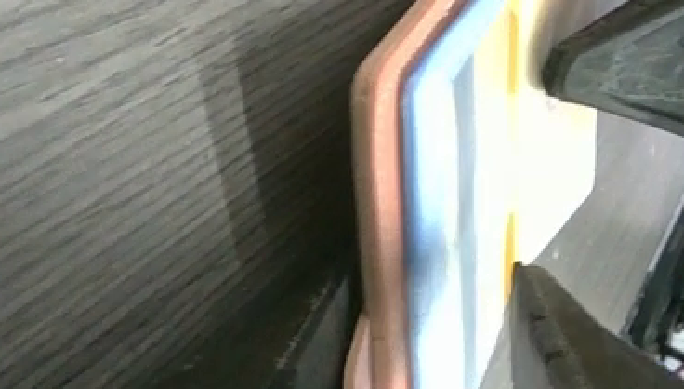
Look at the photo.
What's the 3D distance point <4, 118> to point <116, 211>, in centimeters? 2.0
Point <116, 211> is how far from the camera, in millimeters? 105
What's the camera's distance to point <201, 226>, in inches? 4.7
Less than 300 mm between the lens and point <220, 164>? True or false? True.
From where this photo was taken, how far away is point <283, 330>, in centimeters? 10.6
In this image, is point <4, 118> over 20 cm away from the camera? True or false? False.
